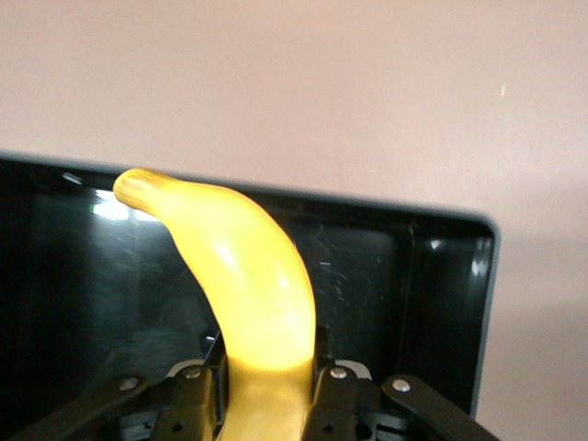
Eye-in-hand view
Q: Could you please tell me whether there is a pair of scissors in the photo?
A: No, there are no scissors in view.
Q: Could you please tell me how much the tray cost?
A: I can't tell from the photo.
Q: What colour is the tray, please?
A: Black.
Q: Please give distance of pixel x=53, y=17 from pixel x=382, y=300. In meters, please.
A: 0.337 m
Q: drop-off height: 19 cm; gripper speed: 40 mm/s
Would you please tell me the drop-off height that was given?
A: 19 cm.
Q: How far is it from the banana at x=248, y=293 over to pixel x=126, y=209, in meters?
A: 0.197 m
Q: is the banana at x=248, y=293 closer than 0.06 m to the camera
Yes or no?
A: no
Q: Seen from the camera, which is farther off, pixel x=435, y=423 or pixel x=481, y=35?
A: pixel x=481, y=35
